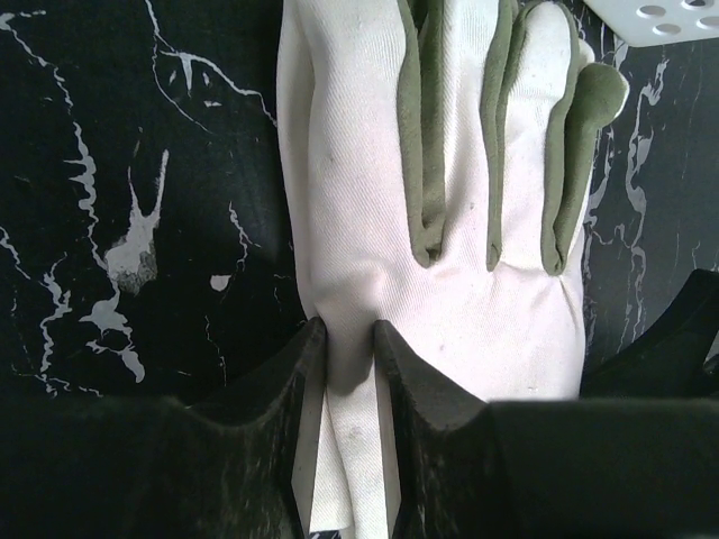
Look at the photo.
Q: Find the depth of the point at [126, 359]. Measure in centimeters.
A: Roughly 12.2 centimeters from the viewpoint.
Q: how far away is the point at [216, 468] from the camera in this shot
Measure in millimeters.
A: Roughly 45 millimeters from the viewpoint.
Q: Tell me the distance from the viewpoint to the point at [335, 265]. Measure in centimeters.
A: Roughly 14.1 centimeters from the viewpoint.
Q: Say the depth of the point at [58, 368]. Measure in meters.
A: About 0.114 meters from the camera.
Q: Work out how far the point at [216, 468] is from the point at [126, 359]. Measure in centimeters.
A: I get 9.1 centimeters.
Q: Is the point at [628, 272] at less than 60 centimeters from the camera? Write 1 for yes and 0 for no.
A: 1
